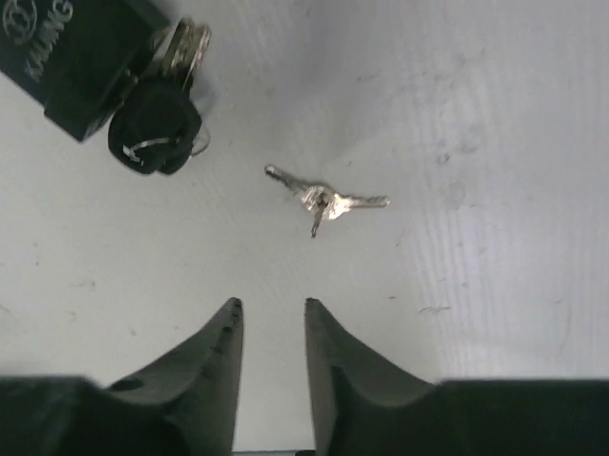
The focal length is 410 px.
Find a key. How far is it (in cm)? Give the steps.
Position in the image: (155, 127)
Endpoints: (142, 79), (201, 119)
Size in the image = sqrt((201 - 142)**2 + (119 - 79)**2) = 71 px
True size ~ 2.5 cm
Depth = focal length * true size / size in the image = 410 * 2.5 / 71 = 14.4 cm
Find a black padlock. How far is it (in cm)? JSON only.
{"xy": [77, 53], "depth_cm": 13.7}
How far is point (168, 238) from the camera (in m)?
0.22
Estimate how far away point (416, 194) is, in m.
0.18
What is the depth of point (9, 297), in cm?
28.7
